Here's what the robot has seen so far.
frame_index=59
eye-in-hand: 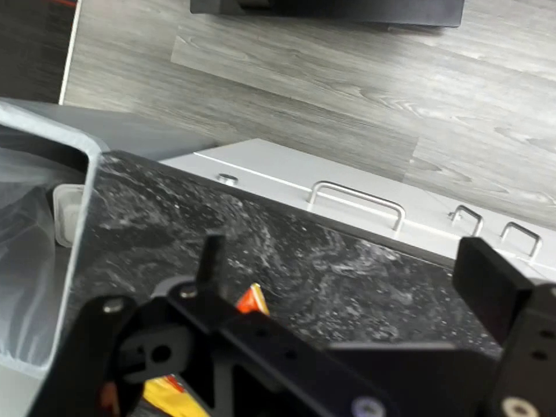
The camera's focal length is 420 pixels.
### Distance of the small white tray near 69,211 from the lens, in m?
~0.916 metres

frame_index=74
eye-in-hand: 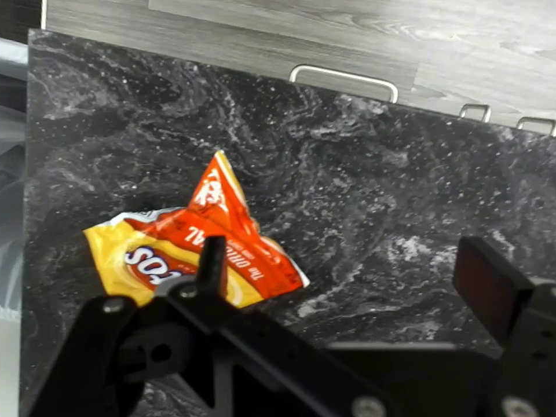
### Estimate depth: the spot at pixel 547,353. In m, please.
~0.087 metres

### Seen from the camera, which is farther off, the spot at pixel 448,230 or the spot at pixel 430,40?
the spot at pixel 430,40

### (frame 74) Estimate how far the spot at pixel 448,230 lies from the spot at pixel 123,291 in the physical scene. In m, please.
~0.247 metres

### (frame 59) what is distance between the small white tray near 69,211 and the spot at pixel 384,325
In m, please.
~0.780 metres

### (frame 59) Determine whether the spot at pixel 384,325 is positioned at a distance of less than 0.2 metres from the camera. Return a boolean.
false

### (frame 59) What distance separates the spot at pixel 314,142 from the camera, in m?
~1.206 metres

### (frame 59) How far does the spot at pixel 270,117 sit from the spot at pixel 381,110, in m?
~0.306 metres

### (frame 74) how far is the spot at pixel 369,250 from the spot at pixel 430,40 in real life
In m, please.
~0.921 metres

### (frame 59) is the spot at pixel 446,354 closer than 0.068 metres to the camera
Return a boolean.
false

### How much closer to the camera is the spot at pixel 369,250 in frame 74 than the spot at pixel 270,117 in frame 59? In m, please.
0.879 metres

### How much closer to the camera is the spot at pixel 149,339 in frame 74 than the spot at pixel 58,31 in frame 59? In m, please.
1.119 metres

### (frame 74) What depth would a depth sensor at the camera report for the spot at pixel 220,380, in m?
~0.097 metres

